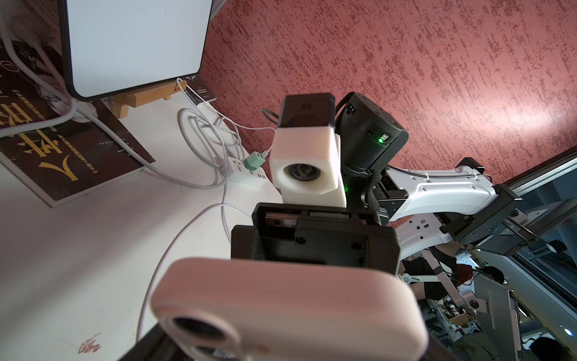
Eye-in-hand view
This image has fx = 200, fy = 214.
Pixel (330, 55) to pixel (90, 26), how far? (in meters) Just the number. 0.570
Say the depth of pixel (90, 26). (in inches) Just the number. 8.9
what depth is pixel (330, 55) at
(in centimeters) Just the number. 62.5
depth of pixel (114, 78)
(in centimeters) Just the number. 28.1
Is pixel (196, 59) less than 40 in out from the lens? Yes.
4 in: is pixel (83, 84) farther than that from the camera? Yes.
